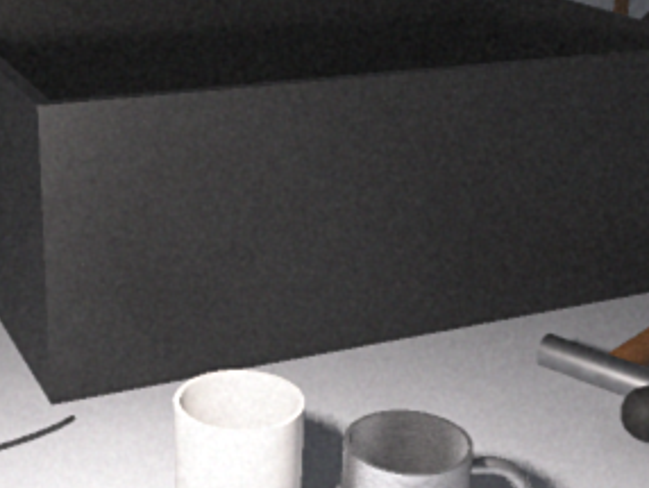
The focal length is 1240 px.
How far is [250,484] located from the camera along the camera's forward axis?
0.690 meters

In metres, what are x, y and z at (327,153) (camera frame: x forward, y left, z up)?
(0.913, -0.002, 0.067)

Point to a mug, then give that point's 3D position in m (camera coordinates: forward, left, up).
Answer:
(237, 468), at (0.685, 0.049, -0.125)

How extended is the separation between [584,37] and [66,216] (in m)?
0.603

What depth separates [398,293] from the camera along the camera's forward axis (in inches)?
38.91

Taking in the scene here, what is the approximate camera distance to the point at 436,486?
0.670 meters

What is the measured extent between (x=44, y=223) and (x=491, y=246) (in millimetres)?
375

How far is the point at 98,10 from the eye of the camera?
1.197 metres

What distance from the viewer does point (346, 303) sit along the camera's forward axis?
96.8 cm

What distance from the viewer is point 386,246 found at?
38.07 inches

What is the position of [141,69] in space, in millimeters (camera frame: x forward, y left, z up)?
(1238, 183, 175)

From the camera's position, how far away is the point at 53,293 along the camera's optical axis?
84.9 centimetres

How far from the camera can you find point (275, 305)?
93.8 cm
